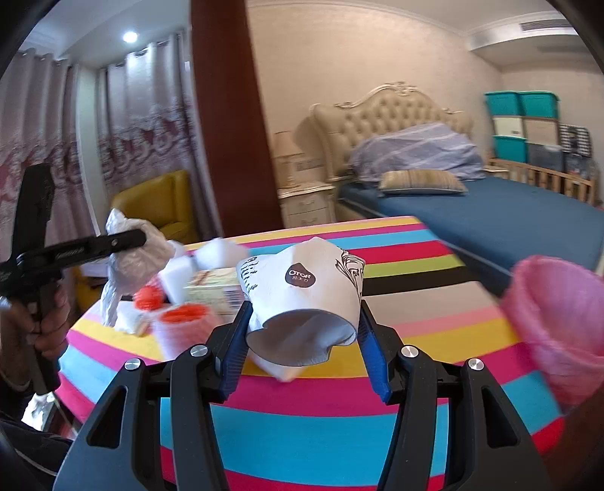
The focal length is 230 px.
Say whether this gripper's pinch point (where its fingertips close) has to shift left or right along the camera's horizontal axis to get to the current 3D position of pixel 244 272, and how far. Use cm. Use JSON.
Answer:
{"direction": "left", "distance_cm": 3.2}

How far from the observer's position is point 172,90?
145.4 centimetres

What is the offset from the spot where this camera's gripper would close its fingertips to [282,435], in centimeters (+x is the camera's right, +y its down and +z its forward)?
(-2.0, 11.7, 1.6)

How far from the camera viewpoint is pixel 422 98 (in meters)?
1.88

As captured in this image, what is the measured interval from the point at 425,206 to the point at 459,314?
0.97 metres

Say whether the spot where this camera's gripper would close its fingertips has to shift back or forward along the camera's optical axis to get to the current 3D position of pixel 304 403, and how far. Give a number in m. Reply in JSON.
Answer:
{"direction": "forward", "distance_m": 0.045}

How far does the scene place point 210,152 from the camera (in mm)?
827

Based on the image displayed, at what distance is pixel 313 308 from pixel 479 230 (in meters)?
0.90

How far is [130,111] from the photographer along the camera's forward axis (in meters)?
1.43

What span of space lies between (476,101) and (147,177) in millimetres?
4095

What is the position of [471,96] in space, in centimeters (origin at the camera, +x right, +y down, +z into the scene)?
(224.9, -205.8, 199.6)

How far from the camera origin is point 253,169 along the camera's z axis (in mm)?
882

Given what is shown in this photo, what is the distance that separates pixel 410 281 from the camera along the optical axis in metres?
0.31

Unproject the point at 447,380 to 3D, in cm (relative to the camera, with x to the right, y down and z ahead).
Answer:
(5.1, 4.7, 6.1)

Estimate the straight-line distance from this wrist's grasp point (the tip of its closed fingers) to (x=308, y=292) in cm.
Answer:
4.1

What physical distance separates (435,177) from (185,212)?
1.81 meters

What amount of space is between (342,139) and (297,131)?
42.1 cm

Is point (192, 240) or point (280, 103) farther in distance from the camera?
point (280, 103)

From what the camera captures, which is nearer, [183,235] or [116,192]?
[183,235]

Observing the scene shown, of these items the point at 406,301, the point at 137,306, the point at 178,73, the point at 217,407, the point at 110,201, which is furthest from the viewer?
the point at 110,201

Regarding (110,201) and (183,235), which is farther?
(110,201)

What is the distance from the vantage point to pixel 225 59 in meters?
0.69

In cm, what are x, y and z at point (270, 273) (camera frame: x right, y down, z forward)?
(-1.5, 1.1, 10.3)

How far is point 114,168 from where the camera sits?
5.308 ft

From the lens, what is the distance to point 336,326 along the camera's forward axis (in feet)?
0.32

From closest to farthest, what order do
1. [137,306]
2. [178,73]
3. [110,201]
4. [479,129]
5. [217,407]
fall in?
[217,407]
[137,306]
[178,73]
[110,201]
[479,129]

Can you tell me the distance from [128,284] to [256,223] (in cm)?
79.7
